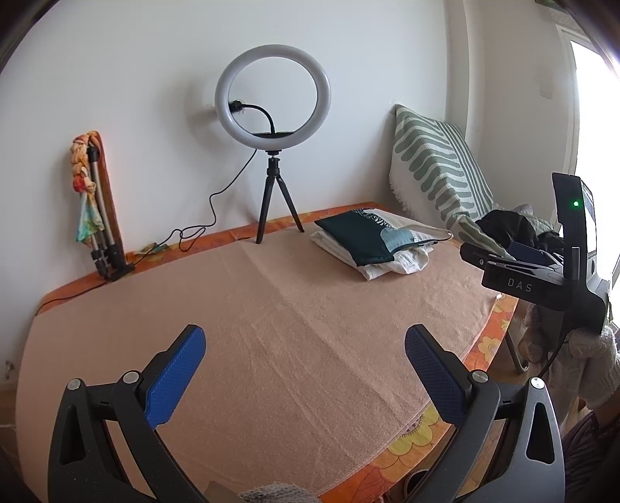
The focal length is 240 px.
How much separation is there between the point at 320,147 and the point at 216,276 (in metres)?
0.497

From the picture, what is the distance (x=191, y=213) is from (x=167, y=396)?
570 millimetres

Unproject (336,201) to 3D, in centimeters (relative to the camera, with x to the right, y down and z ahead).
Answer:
(10.6, -19.4, 82.1)

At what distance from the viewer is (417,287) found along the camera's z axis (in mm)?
433

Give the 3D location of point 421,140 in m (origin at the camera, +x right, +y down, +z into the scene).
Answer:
(0.429, -0.433, 0.734)

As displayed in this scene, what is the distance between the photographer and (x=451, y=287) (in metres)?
0.435

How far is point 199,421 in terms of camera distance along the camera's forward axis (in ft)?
0.666

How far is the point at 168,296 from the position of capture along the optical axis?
38.5 cm

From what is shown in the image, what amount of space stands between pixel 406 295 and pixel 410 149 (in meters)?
0.631

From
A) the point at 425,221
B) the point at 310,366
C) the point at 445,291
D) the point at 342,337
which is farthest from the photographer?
the point at 425,221

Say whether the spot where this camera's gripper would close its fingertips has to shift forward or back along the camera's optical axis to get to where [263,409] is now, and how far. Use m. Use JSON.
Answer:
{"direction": "forward", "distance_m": 0.098}

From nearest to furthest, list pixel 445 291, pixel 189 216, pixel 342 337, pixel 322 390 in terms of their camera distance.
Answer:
1. pixel 322 390
2. pixel 342 337
3. pixel 445 291
4. pixel 189 216

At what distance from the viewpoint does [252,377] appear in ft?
0.873

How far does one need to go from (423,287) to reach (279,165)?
49.1 centimetres

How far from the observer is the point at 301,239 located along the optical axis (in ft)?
1.950

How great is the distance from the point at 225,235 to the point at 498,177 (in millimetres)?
1597

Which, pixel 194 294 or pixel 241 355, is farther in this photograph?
pixel 194 294

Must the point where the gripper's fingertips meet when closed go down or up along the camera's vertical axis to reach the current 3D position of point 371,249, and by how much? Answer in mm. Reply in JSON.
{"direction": "up", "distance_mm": 49}

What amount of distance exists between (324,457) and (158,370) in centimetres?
21.2

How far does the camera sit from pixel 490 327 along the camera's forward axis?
33.2 cm

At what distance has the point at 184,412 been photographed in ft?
0.684

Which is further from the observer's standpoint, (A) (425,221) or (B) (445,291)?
(A) (425,221)

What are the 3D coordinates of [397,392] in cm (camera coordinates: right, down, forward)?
(11.5, 17.0, 24.7)

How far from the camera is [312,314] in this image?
368 millimetres

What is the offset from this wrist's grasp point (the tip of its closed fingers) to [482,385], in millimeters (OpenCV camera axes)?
(60, 9, -75)

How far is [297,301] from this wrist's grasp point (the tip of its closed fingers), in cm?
26.5

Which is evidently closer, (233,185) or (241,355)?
(241,355)
